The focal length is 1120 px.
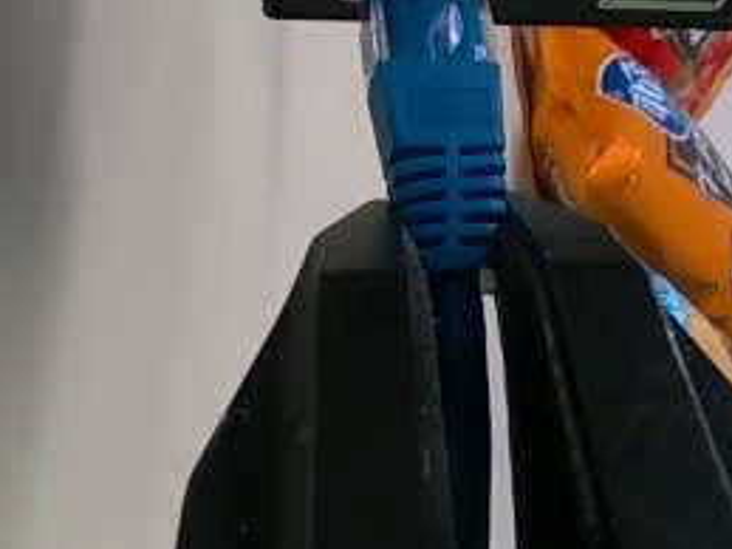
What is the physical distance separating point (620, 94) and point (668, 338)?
0.41m

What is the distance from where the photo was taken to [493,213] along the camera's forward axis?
0.315 ft

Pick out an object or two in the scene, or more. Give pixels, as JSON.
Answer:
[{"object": "blue Ethernet cable", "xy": [436, 100]}]

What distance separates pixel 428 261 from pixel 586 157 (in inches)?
14.42

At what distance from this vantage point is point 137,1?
238mm

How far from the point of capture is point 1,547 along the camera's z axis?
171mm

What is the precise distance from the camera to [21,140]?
194 millimetres

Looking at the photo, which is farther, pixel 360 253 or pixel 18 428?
pixel 18 428

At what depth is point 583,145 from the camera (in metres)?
0.46

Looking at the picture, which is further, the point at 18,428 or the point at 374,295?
the point at 18,428

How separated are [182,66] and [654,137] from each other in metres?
0.27

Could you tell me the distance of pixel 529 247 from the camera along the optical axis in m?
0.09

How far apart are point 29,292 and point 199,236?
0.06 metres

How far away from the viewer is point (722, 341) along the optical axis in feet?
1.54

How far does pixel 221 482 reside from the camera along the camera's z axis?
69 mm

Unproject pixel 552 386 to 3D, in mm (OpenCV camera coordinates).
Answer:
(12, 7, 72)

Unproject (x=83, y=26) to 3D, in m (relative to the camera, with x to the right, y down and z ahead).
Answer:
(-0.057, -0.050, 0.218)
